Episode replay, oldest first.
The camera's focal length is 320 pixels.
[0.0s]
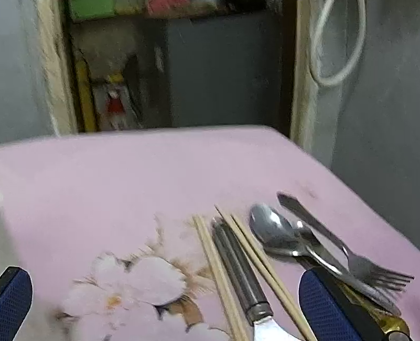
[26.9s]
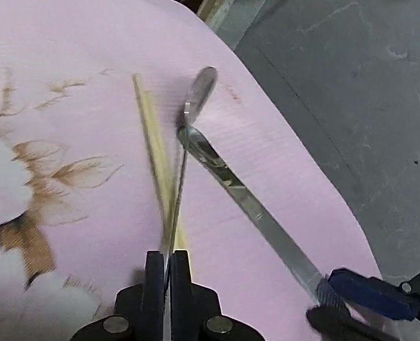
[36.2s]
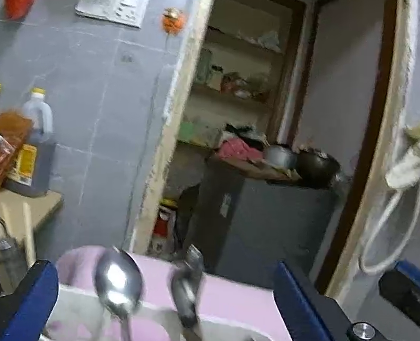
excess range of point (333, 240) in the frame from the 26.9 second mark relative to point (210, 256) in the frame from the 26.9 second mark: 5.7 cm
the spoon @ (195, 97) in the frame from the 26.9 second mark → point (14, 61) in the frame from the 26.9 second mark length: 12.5 cm
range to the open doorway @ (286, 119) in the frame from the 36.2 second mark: 211.5 cm
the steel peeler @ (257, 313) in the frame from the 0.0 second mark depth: 21.8 cm
